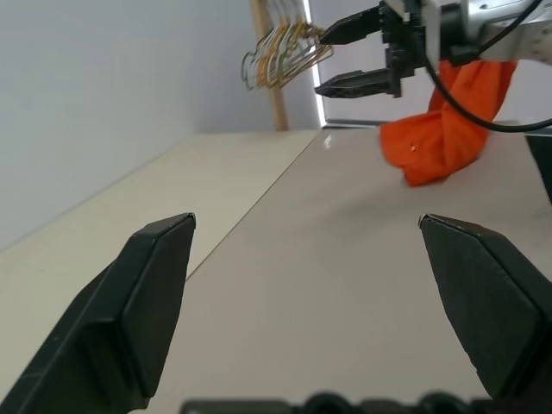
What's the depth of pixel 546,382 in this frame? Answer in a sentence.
The camera sees pixel 546,382 at a depth of 0.060 metres.
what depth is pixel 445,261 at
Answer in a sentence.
In this image, the depth of pixel 445,261 is roughly 0.089 metres.
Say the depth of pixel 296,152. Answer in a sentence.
Pixel 296,152 sits 0.715 metres from the camera.
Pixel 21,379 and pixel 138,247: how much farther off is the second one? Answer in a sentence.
The camera's distance to pixel 138,247 is greater than its distance to pixel 21,379 by 0.021 metres.
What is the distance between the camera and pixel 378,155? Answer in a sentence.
From where the picture was taken, pixel 378,155 is about 0.615 metres away.
